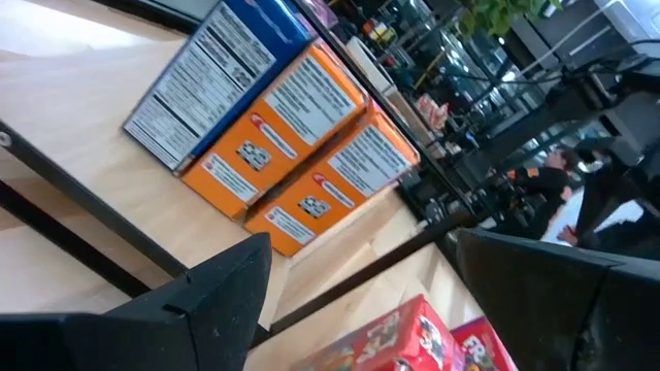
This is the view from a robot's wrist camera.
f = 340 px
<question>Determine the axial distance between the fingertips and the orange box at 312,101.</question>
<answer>8.0cm in the pointing direction.</answer>
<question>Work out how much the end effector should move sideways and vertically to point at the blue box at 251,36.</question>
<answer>4.9cm to the left and 6.9cm up, roughly.</answer>
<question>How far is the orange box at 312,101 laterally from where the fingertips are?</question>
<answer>Approximately 2.1cm to the left.</answer>
